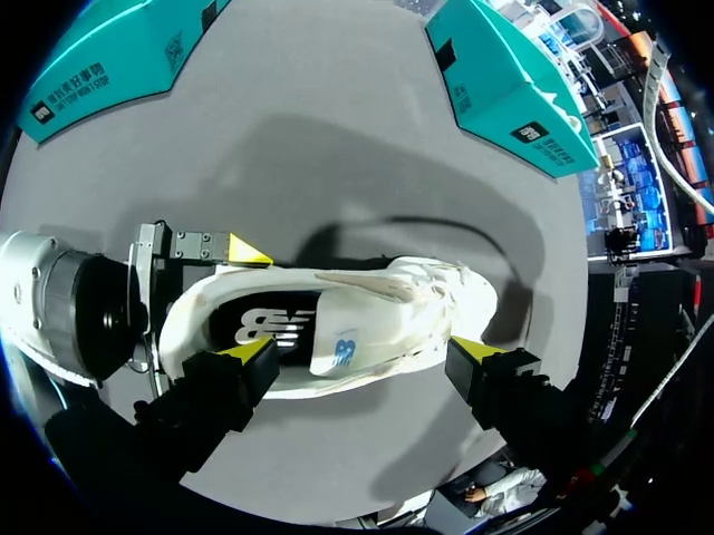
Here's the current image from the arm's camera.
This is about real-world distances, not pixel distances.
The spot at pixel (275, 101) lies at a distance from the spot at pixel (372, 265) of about 20.8 cm.
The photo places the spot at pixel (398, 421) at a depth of 23.3 cm.
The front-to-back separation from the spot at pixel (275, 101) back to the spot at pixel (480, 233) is 8.7 cm.
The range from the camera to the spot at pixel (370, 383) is 22.5 cm.
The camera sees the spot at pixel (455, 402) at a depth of 26.6 cm.
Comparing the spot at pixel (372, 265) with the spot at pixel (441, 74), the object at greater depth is the spot at pixel (441, 74).
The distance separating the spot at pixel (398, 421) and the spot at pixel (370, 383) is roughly 7.5 cm.
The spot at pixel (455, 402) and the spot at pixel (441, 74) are 51.8 cm apart.
